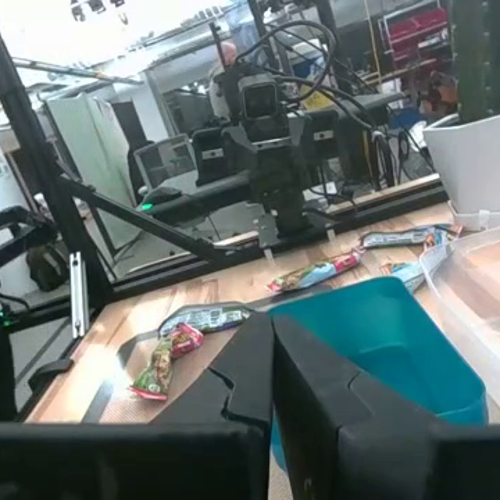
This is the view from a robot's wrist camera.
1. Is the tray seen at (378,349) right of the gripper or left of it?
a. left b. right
b. right
